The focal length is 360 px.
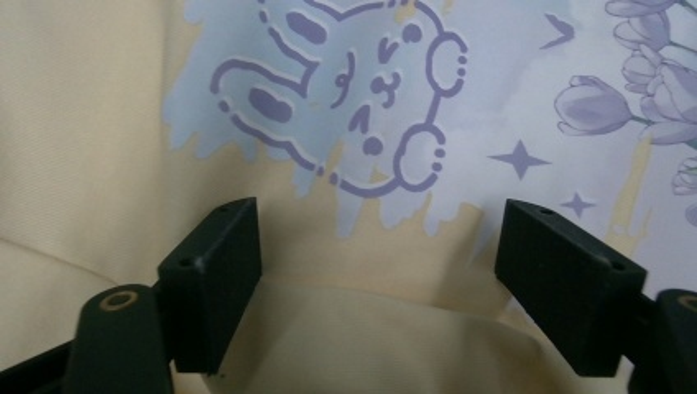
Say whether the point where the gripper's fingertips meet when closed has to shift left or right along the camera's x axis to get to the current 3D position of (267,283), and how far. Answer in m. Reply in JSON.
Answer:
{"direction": "left", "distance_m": 0.030}

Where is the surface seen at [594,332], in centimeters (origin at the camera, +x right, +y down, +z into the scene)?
(4.6, 2.5, 6.6)

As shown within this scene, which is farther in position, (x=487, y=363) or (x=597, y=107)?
(x=597, y=107)

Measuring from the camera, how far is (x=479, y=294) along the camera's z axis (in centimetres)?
9.0

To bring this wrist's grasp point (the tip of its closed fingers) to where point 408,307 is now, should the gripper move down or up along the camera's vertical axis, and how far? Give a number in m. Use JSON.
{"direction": "down", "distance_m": 0.020}

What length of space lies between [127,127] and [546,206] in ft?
0.400

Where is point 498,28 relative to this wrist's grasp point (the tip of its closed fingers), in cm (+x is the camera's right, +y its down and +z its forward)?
(3.9, -6.2, 0.1)

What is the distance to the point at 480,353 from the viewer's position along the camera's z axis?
0.286ft

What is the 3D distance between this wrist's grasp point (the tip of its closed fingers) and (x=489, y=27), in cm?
7.2

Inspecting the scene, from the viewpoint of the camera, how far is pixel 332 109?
0.346 ft

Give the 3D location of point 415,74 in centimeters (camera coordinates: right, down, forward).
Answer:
(2.0, -3.8, 10.9)

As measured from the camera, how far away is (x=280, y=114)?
91mm

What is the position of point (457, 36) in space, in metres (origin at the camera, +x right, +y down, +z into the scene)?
(0.035, -0.051, 0.113)

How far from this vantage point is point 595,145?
111 mm

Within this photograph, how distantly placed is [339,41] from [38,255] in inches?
3.94

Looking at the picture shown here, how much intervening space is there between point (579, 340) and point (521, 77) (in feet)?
0.265

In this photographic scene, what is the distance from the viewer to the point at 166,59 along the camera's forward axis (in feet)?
0.308

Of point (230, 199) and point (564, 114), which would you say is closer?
point (230, 199)

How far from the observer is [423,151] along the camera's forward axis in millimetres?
107

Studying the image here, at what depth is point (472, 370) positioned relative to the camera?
0.087m

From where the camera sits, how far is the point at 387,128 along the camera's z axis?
106 mm

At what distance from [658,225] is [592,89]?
0.047 m

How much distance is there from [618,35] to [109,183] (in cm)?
16.0

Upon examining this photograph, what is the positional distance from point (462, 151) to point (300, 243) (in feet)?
0.184
